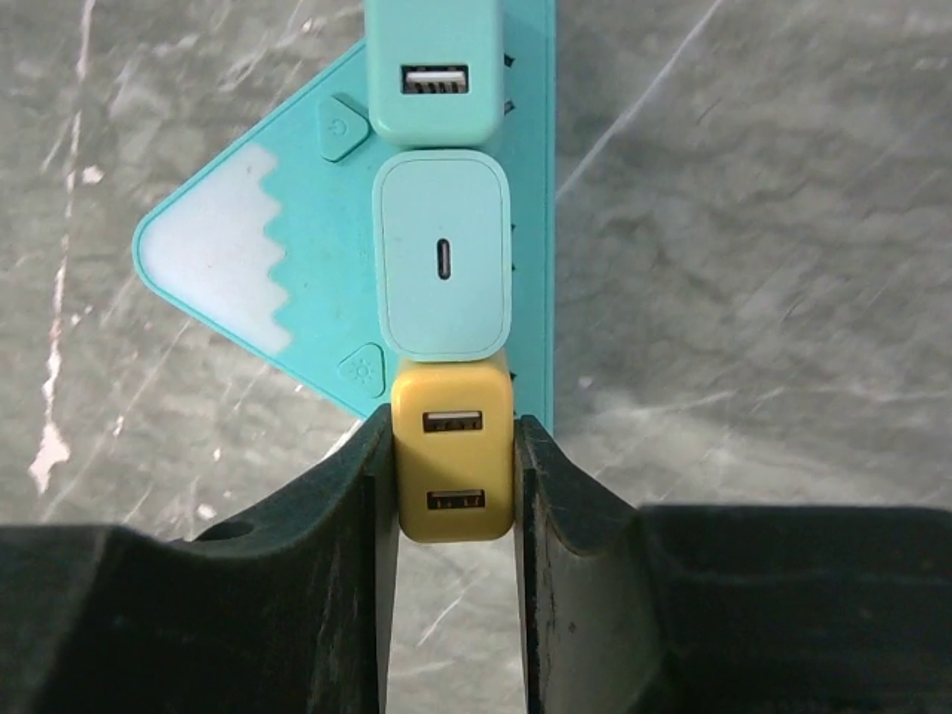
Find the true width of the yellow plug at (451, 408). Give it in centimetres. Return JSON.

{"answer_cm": 2.5}

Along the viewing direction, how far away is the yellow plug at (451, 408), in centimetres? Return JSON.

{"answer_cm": 12.6}

